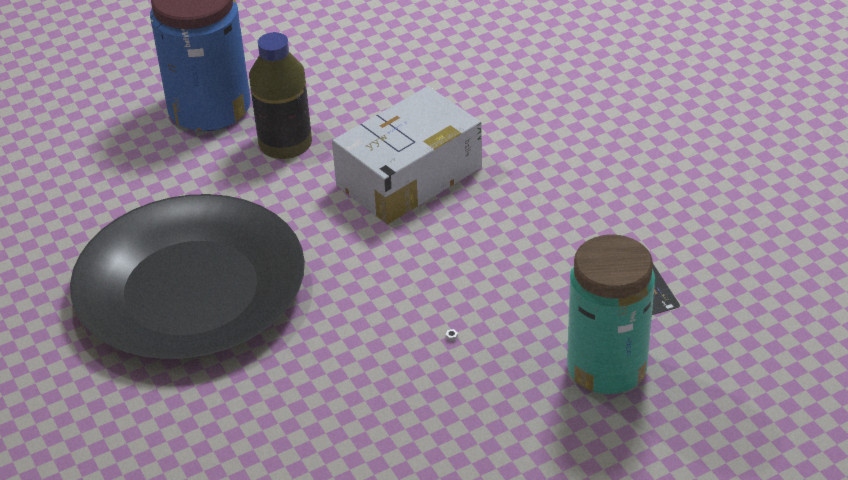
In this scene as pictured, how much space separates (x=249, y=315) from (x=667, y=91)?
0.53m

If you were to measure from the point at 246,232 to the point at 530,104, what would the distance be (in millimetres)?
348

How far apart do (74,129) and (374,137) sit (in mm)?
344

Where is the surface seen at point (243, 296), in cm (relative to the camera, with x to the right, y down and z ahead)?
(-16.9, 5.3, 151.7)

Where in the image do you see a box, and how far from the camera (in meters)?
(407, 154), 1.571 meters

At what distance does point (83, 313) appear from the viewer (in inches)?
58.41

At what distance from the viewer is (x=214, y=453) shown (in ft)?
4.55

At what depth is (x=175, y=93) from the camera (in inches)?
65.81

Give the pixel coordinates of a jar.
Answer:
(610, 314)

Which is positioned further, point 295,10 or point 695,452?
point 295,10

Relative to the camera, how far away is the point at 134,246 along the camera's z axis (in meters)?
1.56

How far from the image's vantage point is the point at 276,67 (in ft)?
5.25

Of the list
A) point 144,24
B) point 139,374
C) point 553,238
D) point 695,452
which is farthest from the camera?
point 144,24

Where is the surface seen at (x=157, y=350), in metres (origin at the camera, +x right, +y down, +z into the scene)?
(-0.239, 0.099, 1.451)

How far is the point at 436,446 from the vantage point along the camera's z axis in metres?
1.38

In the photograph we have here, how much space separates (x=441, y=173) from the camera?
5.259 feet

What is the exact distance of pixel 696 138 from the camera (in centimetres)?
166.6

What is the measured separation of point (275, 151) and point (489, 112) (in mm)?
231

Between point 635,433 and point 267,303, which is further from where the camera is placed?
point 267,303
